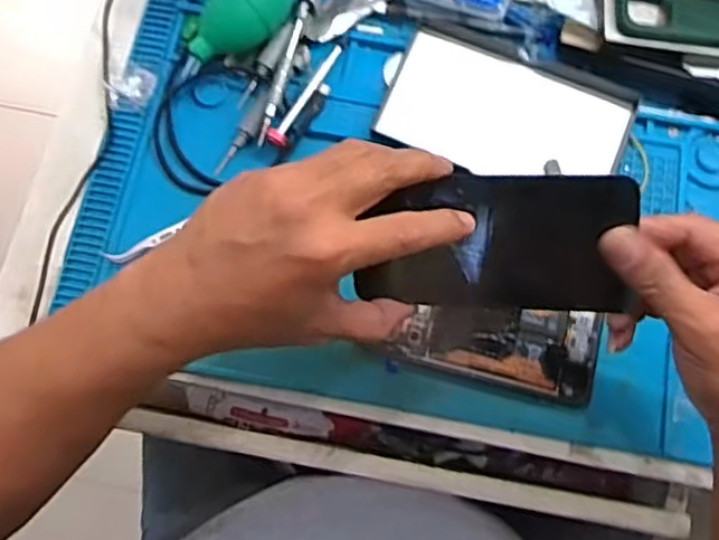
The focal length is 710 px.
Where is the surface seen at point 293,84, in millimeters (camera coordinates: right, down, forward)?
(-50, -143, 538)

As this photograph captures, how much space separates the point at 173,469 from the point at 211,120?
0.343 metres

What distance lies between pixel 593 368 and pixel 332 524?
20.1 cm

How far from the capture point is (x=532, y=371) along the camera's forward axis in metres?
0.484

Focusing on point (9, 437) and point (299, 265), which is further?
point (9, 437)

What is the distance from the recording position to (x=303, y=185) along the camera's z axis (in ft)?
1.133

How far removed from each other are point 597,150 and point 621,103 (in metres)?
0.039

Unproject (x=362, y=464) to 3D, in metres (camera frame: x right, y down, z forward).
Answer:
(0.003, 0.134, 0.506)

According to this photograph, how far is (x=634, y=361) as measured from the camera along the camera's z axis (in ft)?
1.588

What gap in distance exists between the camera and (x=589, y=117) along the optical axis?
20.08 inches

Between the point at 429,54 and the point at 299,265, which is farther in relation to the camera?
the point at 429,54

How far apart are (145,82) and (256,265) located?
0.273 metres

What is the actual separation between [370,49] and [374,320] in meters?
0.246

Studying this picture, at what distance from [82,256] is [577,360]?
0.359m

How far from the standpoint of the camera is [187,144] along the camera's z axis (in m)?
0.533

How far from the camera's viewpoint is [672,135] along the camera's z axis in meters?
0.520

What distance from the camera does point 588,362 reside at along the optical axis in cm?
48.3

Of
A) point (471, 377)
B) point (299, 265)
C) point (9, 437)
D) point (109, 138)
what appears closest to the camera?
point (299, 265)

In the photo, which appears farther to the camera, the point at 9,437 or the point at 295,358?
the point at 295,358

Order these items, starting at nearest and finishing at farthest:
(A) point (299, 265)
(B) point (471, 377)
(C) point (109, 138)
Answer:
(A) point (299, 265) → (B) point (471, 377) → (C) point (109, 138)

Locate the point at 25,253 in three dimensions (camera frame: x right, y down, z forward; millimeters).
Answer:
(-238, -13, 522)

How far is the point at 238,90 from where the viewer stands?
1.767 feet

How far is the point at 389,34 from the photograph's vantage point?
54.2cm
